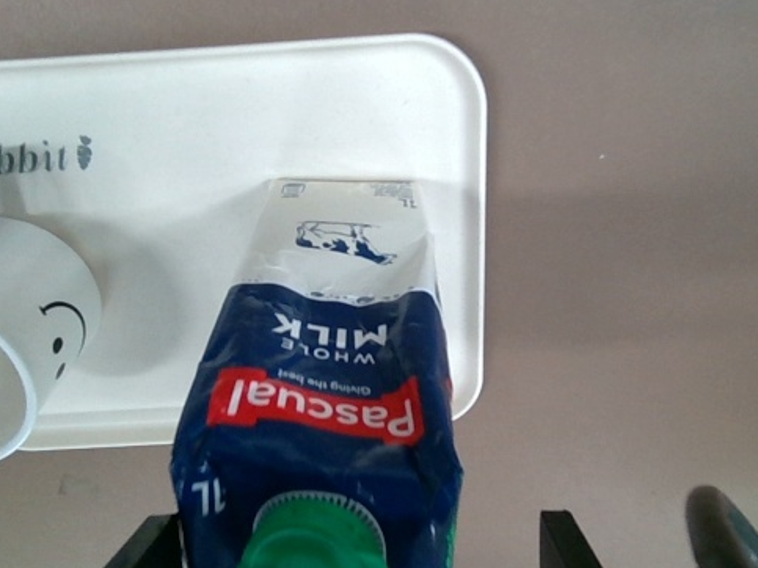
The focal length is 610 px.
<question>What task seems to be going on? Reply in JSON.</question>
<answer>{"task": "handling a milk carton with a gripper near a cup and tray"}</answer>
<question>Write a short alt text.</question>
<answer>A gripper's view of a carton beside a white cup on a white tray.</answer>
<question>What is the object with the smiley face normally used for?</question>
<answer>It is a cup, normally used for holding drinks.</answer>
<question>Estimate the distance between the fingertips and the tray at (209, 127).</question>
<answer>207 millimetres.</answer>
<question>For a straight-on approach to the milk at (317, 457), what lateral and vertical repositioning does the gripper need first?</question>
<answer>Left: 7 millimetres; up: 29 millimetres.</answer>
